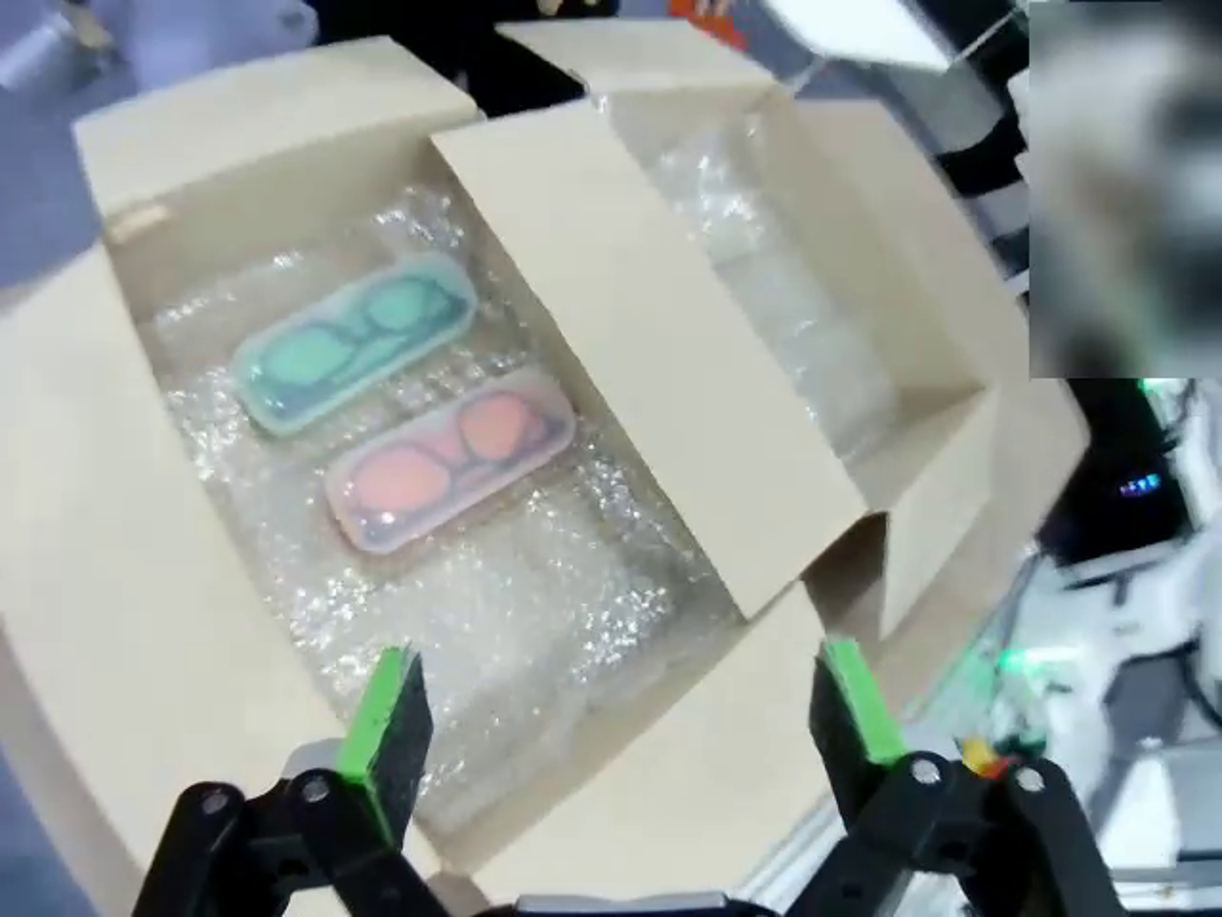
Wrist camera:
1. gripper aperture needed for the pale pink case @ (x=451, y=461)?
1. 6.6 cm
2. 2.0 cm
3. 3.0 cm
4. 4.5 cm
1
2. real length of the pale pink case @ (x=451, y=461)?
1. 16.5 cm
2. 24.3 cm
1
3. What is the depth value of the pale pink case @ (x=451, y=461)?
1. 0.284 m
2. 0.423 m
2
